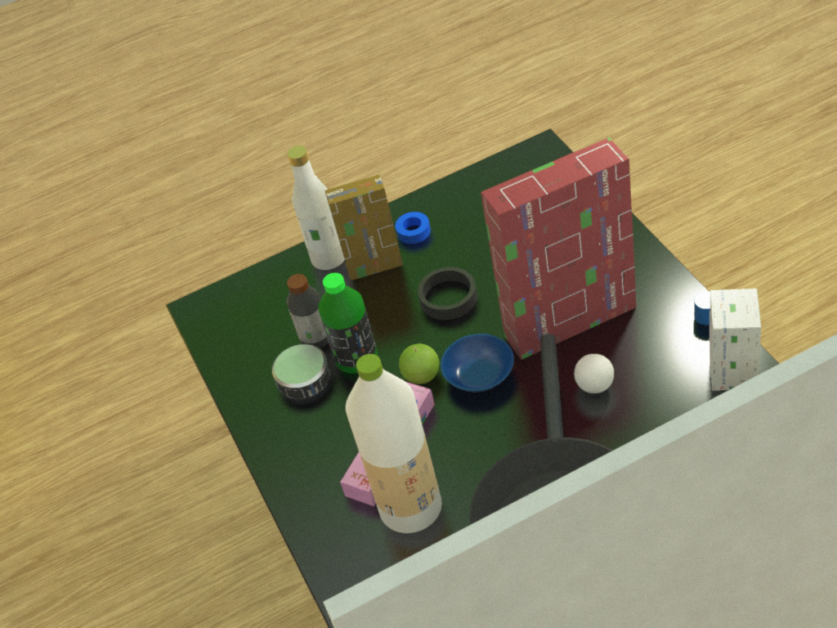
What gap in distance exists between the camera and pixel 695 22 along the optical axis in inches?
133.38

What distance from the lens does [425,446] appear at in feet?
5.397

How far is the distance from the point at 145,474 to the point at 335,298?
1.005 m

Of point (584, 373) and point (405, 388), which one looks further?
point (584, 373)

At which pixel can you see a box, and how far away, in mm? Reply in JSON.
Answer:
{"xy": [364, 226], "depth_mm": 1996}

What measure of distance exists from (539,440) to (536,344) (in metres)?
0.197

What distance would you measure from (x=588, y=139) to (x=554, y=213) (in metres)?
1.470

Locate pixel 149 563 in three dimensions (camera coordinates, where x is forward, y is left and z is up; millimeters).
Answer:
(2509, 531, -494)

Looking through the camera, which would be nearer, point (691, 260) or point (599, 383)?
point (599, 383)

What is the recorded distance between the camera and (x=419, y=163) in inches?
125.38

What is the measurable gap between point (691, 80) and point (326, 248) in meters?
1.522

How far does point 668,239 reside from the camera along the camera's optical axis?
2.872 metres

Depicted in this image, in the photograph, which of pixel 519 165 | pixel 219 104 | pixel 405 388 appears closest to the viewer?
pixel 405 388

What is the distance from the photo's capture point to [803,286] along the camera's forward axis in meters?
2.717

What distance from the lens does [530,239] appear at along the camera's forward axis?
5.701 feet

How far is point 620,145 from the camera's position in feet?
10.204

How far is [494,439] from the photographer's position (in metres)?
1.812

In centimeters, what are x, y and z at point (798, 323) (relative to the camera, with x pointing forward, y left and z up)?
(265.2, -79.6, -2.0)
